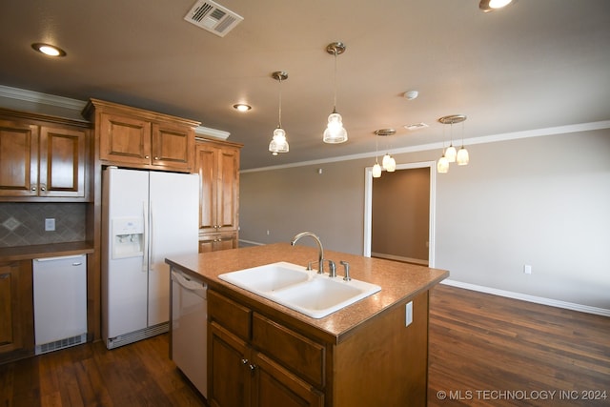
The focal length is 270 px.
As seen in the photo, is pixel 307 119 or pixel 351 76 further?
pixel 307 119

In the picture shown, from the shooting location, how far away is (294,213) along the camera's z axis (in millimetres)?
6969

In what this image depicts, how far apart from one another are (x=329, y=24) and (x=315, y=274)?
149cm

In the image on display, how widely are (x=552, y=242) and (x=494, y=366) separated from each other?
234 cm

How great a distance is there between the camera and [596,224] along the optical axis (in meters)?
3.39

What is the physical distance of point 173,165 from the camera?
113 inches

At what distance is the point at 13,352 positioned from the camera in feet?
7.36

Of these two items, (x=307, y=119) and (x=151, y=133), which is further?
(x=307, y=119)

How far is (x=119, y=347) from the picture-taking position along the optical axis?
2500mm

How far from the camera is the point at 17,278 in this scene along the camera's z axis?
2223mm

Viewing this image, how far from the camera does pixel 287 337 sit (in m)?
1.18

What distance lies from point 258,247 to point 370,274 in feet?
4.24

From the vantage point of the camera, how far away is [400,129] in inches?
147

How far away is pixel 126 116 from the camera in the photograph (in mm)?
2578

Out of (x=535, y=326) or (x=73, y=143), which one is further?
(x=535, y=326)

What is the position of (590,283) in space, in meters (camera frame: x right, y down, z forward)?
(3.56, 1.00, 3.40)

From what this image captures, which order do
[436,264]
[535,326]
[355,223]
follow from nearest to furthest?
[535,326] < [436,264] < [355,223]

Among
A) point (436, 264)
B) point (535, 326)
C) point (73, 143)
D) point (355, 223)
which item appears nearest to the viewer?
point (73, 143)

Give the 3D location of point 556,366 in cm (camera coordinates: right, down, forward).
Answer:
(212, 138, 230)

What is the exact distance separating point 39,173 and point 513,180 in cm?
556

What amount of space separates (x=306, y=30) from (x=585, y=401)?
3.12 meters

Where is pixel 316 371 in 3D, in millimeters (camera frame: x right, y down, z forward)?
(46, 653, 1061)

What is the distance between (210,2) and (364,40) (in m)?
0.92
